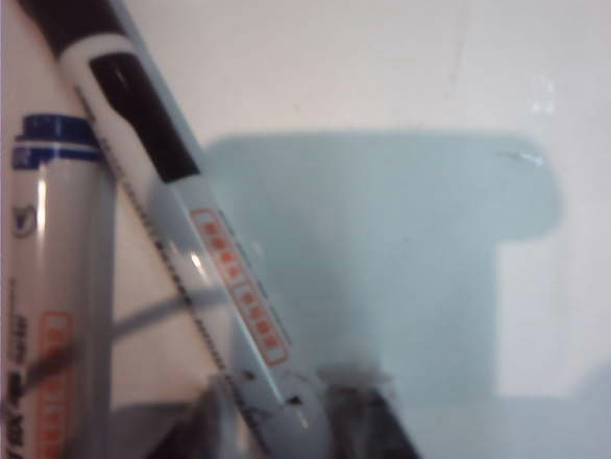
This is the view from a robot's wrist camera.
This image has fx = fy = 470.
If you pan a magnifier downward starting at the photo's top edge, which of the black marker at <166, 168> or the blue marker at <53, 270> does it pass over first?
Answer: the black marker
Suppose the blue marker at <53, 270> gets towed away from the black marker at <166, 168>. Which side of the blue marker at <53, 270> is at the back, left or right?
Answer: right
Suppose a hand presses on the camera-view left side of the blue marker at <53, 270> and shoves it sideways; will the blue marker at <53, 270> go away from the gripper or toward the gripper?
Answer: toward the gripper
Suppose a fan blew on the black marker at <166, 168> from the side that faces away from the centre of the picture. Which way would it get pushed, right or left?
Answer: right
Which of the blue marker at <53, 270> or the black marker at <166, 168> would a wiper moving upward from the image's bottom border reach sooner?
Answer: the blue marker
